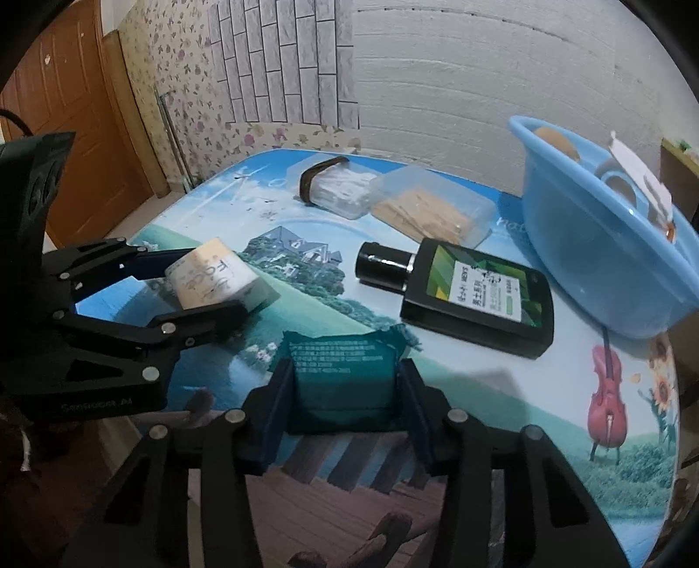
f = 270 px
(1) Quick one: the surface at (189, 442) or the surface at (317, 148), which is farther out from the camera? Return JSON.
Solution: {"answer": "surface at (317, 148)"}
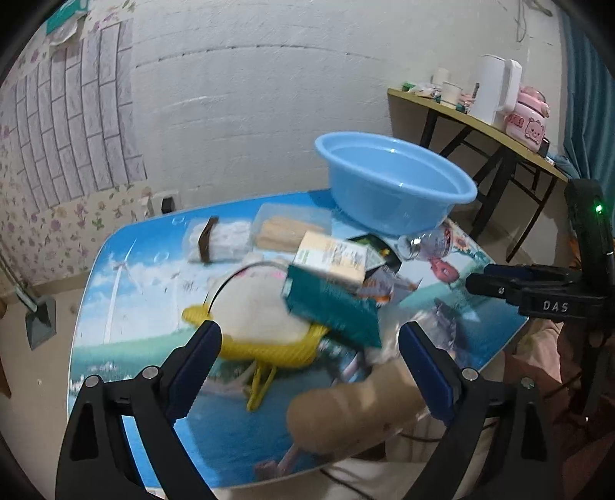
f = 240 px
(2) Quick one: the surface at (382, 223) or the surface at (404, 187), which is farther out from the camera? Return JSON.
Solution: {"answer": "surface at (382, 223)"}
